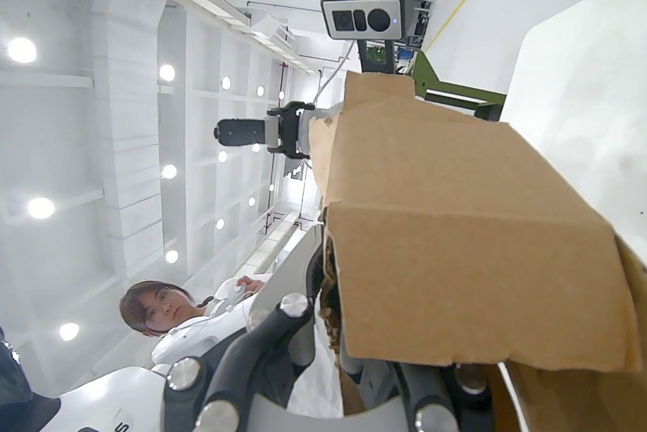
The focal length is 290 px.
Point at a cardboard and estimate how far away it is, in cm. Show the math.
Position in the image: (468, 254)
Opposite edges: (328, 216), (610, 226)
Apparent size = √((610 − 328)² + (226 − 216)²) = 282 px
True size ≈ 6.8 cm
Distance = focal length × true size ÷ apparent size = 290 × 6.8 ÷ 282 = 7.0 cm
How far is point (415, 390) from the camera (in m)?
0.063
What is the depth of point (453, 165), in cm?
8.8
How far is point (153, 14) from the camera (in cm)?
381.8
